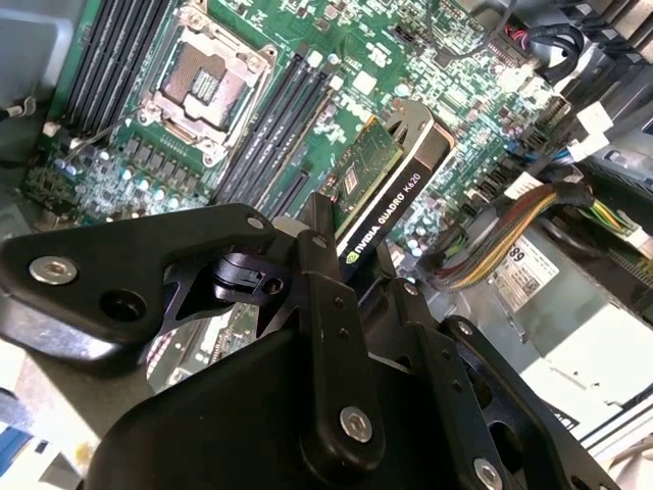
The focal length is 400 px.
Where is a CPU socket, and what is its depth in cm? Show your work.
Position in the image: (209, 81)
Endpoints: (178, 137), (230, 32)
Size in the image = √((230 − 178)² + (137 − 32)²) = 117 px
True size ≈ 8.5 cm
Distance = focal length × true size ÷ size in the image = 400 × 8.5 ÷ 117 = 29.1 cm
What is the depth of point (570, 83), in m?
0.290
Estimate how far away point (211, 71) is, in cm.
28.6
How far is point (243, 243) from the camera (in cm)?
10.1
